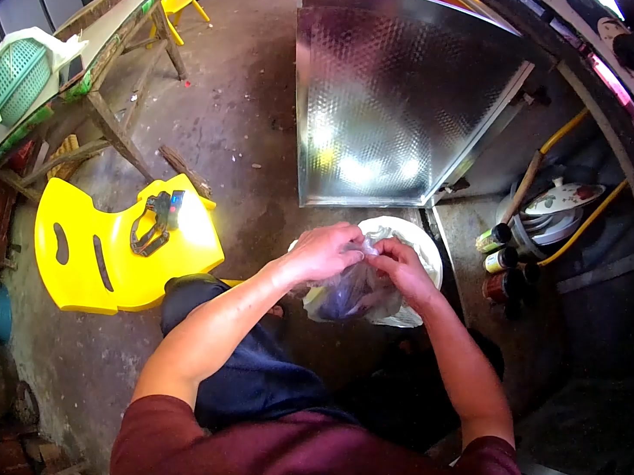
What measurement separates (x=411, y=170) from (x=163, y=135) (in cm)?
99.3

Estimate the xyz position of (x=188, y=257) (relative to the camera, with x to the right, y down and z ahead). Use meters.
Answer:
(-0.272, 0.041, 0.516)

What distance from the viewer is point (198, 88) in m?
1.015

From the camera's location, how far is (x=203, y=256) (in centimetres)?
52.4

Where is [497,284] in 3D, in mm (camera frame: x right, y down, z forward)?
(499, 132, 606)

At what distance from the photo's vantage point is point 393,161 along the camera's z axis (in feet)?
2.565

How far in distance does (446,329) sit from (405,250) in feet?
0.434

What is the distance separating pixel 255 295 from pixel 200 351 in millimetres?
98

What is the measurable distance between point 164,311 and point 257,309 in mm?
148

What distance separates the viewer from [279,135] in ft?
3.157

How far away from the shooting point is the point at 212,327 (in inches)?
10.80

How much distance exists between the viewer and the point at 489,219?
2.411 ft

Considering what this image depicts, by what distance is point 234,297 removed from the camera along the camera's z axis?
1.017 ft

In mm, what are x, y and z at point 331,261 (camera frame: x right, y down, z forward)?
(20, 33, 358)

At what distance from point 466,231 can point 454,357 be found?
1.731 feet

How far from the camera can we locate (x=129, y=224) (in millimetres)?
516

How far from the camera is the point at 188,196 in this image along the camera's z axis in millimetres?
571

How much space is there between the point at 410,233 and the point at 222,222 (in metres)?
0.581
